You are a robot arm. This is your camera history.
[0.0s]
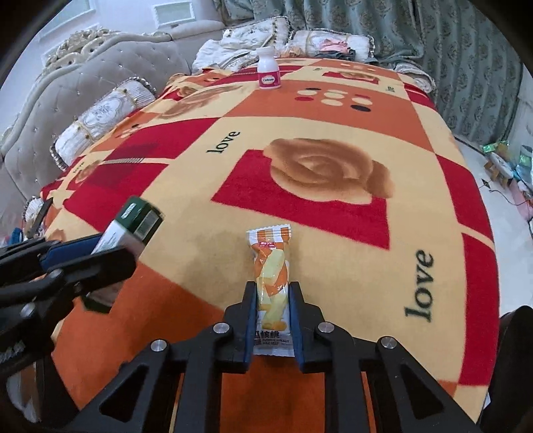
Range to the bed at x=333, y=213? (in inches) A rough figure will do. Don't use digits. six inches
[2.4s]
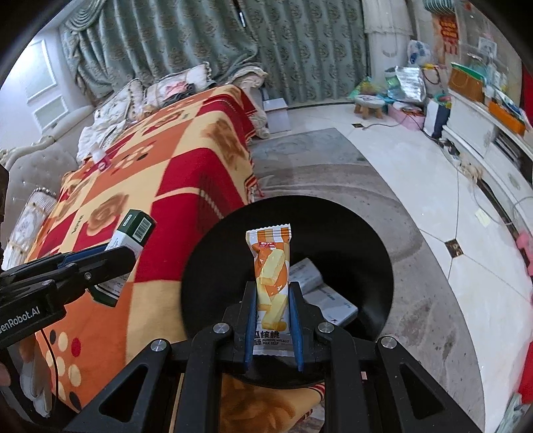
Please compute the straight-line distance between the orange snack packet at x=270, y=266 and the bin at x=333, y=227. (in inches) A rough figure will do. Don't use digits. five inches
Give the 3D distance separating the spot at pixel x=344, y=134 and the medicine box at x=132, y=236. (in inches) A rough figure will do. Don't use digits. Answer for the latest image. fifty-five inches
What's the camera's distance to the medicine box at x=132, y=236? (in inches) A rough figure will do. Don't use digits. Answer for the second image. five inches
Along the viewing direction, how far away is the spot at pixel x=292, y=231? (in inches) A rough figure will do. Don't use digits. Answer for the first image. six inches
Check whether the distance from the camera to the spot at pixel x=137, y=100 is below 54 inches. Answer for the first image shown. yes
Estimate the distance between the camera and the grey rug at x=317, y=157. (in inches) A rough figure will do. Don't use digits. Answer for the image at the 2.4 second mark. forty-two inches
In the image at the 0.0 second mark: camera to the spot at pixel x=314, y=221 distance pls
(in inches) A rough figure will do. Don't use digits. six inches
